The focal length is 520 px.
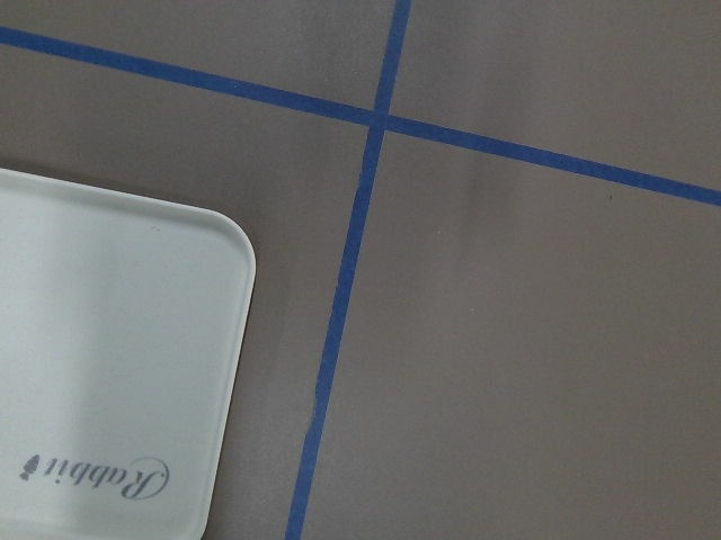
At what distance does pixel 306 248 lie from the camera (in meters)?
0.332

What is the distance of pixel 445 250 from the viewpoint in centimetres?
34.0

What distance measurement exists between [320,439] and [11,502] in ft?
0.626

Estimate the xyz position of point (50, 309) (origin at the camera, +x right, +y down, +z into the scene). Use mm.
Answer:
(-188, 25, 314)

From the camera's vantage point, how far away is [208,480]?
1.071ft

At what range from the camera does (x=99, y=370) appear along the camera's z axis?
0.318 metres

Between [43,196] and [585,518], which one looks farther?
[585,518]

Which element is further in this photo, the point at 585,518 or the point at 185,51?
the point at 585,518

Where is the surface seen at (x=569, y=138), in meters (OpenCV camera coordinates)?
(0.139, -0.086, 0.345)

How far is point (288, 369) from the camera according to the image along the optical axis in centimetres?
33.3

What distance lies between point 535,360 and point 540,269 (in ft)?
0.201

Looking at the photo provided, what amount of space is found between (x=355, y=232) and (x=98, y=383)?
0.184 m

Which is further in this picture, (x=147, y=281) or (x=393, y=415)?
(x=393, y=415)

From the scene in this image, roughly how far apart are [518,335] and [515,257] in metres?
0.053

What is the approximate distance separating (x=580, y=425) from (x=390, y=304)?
0.155 metres

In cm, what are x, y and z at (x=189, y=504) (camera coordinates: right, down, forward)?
(-10.7, 14.9, 32.5)

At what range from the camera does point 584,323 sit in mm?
350

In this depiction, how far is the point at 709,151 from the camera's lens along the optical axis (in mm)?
354

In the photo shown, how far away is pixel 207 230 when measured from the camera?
1.054ft

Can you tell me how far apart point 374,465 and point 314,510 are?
0.158 ft

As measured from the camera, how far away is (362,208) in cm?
33.4
